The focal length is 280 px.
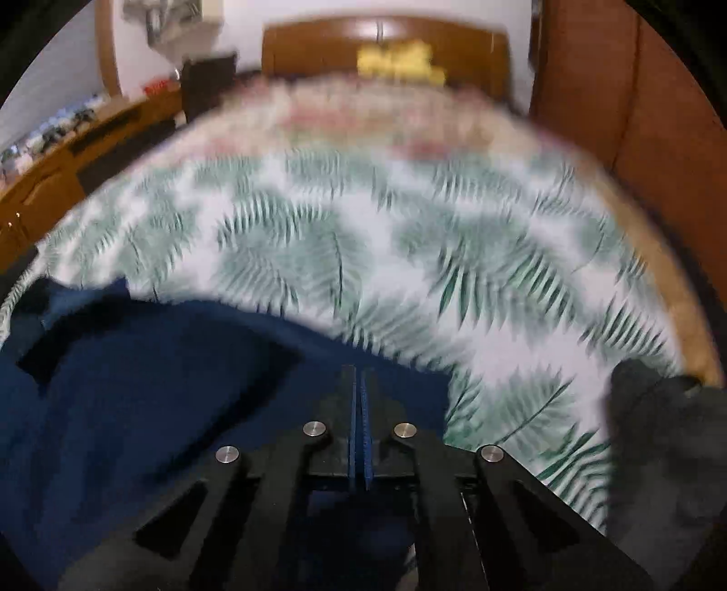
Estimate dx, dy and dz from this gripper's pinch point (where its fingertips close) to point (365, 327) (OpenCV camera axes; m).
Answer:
(0.006, -0.017, 0.083)

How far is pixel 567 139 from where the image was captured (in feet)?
2.37

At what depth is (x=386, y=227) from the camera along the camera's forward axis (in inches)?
11.73

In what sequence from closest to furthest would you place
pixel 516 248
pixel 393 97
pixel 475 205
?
1. pixel 516 248
2. pixel 475 205
3. pixel 393 97

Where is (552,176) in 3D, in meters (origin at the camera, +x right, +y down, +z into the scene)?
(0.318, -0.201, 0.336)

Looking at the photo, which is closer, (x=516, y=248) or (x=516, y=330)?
(x=516, y=330)

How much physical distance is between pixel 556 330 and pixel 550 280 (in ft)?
0.19

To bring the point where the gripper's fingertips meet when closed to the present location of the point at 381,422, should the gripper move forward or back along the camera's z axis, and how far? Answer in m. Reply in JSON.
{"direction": "back", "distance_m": 0.046}

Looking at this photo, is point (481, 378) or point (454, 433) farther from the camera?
point (481, 378)

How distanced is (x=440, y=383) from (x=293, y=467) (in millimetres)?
139

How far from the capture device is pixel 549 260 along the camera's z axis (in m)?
0.23

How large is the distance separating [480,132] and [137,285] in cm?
73.8

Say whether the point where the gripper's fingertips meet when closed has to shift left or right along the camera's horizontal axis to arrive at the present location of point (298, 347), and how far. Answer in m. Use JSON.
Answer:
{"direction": "left", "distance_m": 0.041}

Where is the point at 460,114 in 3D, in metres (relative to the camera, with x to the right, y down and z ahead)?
(0.366, -0.654, 0.772)

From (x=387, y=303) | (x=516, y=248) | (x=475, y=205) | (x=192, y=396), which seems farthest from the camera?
(x=475, y=205)

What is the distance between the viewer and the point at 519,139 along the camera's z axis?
46.5cm

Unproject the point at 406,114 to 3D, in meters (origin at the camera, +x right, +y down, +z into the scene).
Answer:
(0.168, -0.612, 0.758)

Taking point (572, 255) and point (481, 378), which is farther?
point (572, 255)

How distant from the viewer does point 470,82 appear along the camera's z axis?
1.13 m

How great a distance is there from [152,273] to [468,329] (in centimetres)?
33.5

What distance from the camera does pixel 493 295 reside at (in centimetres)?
22.1

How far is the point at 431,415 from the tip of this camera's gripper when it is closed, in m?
0.07

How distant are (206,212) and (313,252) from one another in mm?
199

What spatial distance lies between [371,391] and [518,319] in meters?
0.17

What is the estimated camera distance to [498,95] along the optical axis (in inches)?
45.25

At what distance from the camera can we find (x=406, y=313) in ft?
0.72

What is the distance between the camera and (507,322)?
202 millimetres
